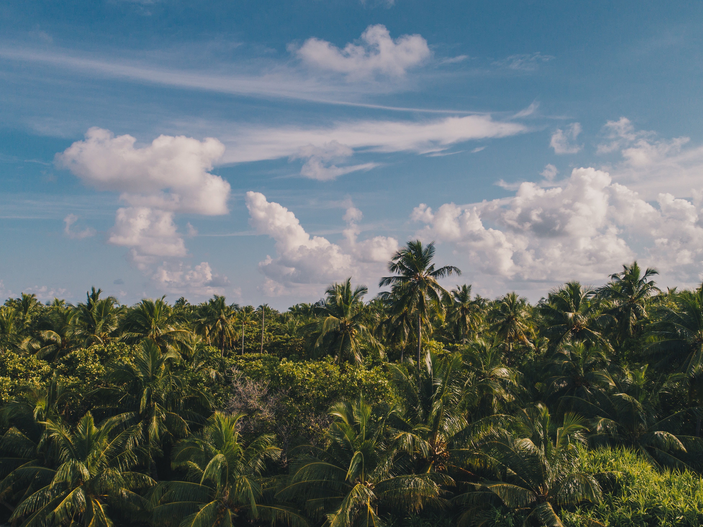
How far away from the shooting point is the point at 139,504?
19.2 m

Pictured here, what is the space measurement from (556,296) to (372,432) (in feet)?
63.3

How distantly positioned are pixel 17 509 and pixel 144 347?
279 inches

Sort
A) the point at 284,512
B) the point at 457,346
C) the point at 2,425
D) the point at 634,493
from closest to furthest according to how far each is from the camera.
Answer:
the point at 634,493 < the point at 284,512 < the point at 2,425 < the point at 457,346

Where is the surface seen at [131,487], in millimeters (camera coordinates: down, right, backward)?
(9577, -9229, -20104)

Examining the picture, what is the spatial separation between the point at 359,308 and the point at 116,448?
15801mm

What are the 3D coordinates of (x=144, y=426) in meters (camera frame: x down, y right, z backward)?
(7.54, -9.43, -21.75)

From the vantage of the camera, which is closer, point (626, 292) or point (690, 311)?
point (690, 311)

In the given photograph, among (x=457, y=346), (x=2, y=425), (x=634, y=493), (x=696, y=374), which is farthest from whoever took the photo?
(x=457, y=346)

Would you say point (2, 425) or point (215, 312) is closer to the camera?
point (2, 425)

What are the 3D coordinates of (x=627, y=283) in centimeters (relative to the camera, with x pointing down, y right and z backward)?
(137, 1811, -2755)

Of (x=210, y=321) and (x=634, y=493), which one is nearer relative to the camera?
(x=634, y=493)

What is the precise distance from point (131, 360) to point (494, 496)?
1988 cm

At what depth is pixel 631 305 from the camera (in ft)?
90.3

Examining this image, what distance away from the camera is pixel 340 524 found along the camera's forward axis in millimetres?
13929

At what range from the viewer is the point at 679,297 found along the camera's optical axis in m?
20.5

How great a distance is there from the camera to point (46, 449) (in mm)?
21640

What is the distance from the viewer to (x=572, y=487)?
1339 cm

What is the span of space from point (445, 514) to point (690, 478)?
327 inches

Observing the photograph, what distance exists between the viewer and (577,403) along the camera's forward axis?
22.3 m

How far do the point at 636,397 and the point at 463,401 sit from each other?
8534 millimetres

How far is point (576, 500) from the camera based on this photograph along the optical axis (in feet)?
43.6

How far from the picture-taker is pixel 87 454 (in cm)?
1869
